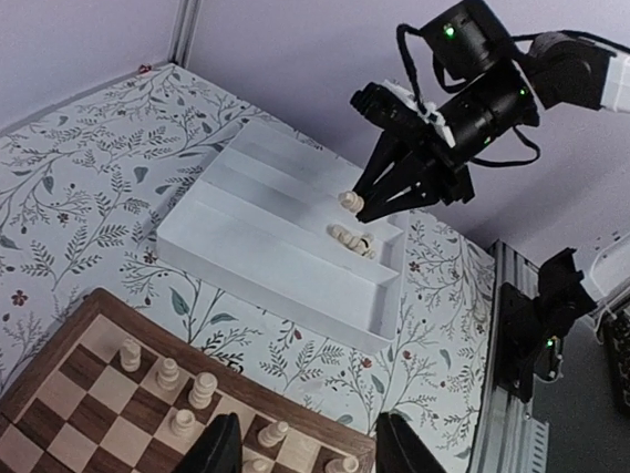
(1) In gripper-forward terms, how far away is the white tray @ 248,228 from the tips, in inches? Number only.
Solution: 13.4
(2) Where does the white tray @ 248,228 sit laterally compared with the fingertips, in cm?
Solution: 7.1 to the left
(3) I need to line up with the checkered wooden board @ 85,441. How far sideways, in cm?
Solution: 16.2 to the left
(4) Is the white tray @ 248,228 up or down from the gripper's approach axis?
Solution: down
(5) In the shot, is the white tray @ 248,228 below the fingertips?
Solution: no
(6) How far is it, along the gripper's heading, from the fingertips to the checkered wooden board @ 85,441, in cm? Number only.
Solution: 6.8
